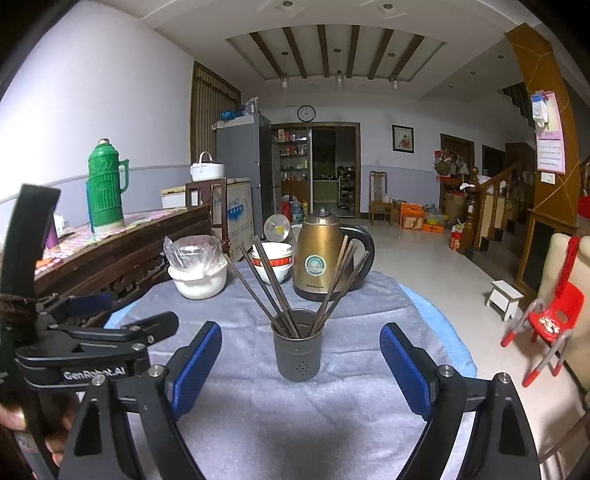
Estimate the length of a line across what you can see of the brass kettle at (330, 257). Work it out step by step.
Actual size ≈ 21.4 cm
Edge pixels: (308, 300), (347, 225)
Size in the image = √((347 - 308)² + (300 - 225)²) = 85 px
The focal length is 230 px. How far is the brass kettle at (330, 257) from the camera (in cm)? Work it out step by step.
Depth = focal length × actual size / size in the image = 230 × 21.4 / 85 = 57.9 cm
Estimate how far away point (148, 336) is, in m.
0.116
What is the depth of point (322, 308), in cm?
34.2
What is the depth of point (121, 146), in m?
1.211
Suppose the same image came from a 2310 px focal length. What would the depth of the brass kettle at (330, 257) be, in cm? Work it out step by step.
Depth = focal length × actual size / size in the image = 2310 × 21.4 / 85 = 581.6 cm
